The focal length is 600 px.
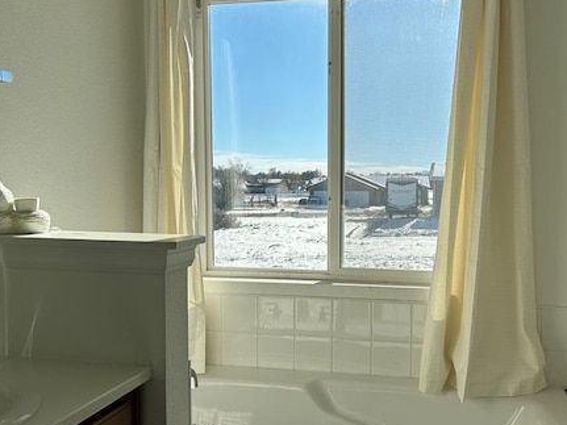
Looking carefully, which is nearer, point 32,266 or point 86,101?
point 32,266

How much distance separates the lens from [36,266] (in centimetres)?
155

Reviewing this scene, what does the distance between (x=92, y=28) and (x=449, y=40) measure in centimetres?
139

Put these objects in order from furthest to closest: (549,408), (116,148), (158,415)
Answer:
(116,148)
(549,408)
(158,415)

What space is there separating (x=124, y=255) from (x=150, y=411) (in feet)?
1.28

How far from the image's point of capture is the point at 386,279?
2510 mm

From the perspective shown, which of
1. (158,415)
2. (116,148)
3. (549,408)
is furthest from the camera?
(116,148)

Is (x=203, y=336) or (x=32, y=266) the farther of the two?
(x=203, y=336)

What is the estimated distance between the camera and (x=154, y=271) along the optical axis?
147 cm

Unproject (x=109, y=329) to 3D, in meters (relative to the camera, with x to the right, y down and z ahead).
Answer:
(-0.43, 0.29, 1.51)

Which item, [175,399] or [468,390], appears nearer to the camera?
[175,399]

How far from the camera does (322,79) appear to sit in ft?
8.45

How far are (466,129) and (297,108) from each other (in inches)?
29.5

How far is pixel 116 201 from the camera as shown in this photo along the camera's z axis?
2482mm

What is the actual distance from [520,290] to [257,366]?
3.78ft

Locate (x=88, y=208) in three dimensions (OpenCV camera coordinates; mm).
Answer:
(-723, -13, 2292)

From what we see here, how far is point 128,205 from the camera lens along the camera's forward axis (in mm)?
2574

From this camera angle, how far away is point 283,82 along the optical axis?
263 centimetres

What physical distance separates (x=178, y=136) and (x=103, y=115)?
32cm

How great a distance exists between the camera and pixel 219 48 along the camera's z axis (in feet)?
8.93

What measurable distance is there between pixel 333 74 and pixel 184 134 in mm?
675

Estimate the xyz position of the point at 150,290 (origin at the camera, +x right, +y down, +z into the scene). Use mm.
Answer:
(-322, 190, 1479)

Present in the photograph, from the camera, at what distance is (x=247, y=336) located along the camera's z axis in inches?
103
